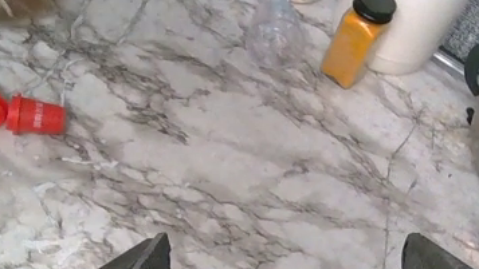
What's the lateral misalignment of the spice jar located at x=369, y=14 relative to the jaws?
right 8.0 cm
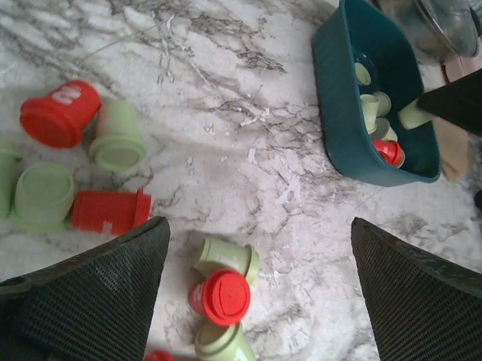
What's the lateral misalignment of the pale mint-green tapered coffee capsule located at x=44, y=195 relative to the jaws?
left 10.9 cm
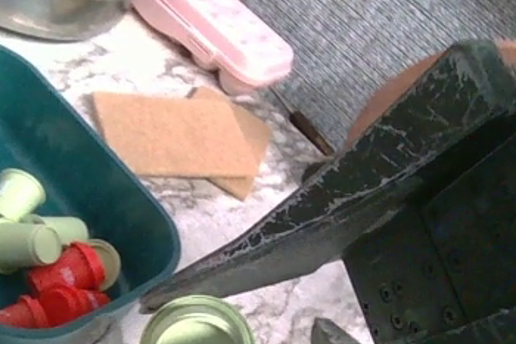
What's the lateral misalignment of the pale mint-green tapered coffee capsule located at x=11, y=245 relative to the jaws?
left 12.4 cm
